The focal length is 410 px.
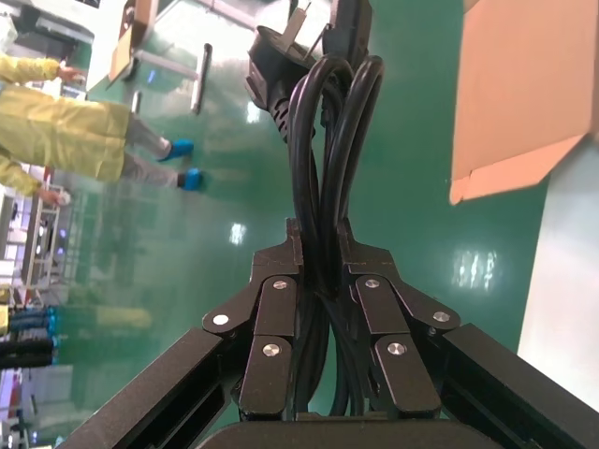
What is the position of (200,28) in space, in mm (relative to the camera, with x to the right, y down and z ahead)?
(-667, -1324, 2739)

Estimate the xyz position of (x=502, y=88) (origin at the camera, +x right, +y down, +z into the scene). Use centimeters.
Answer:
(23.5, -15.8, 47.5)

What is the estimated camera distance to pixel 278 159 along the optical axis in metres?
2.006

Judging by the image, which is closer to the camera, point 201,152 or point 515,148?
point 515,148

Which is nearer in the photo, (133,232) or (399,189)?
(399,189)

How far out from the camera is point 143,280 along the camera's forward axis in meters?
2.888

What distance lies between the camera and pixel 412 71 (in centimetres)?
141.9

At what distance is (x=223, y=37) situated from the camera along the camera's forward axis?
8.245 feet

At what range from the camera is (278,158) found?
2.007 metres

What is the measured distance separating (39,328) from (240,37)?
4.506 m

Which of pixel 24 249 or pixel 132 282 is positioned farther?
pixel 24 249

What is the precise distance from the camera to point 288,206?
1916 mm

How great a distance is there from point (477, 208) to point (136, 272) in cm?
254.6

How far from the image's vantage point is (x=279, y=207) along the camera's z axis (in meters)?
1.959

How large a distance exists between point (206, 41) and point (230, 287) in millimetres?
1635

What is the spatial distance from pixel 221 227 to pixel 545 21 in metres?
1.997

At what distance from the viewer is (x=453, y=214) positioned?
4.010ft

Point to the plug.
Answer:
(283,66)
